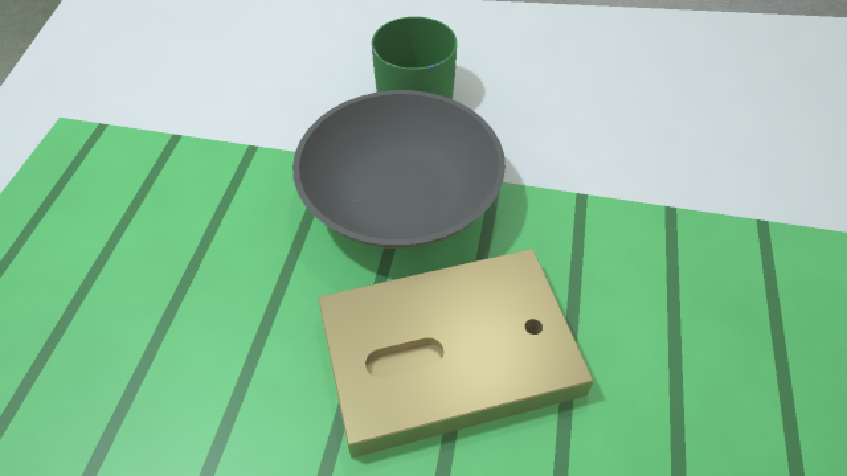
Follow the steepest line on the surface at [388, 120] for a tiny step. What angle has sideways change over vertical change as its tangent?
about 39°
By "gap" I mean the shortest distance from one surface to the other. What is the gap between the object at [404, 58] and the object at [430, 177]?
about 0.7 cm
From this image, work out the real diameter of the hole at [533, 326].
about 0.7 cm
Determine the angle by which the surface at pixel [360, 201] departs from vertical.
about 90°
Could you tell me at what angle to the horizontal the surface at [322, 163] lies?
about 51°
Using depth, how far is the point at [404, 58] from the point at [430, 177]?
about 9.1 cm
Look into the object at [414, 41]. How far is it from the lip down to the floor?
about 3.3 cm
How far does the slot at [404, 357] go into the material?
about 0.5 cm
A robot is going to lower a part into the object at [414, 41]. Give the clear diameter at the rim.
about 4.3 cm
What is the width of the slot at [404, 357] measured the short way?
about 1.2 cm
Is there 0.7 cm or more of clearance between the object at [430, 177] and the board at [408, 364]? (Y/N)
Y
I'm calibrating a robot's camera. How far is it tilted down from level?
about 53°
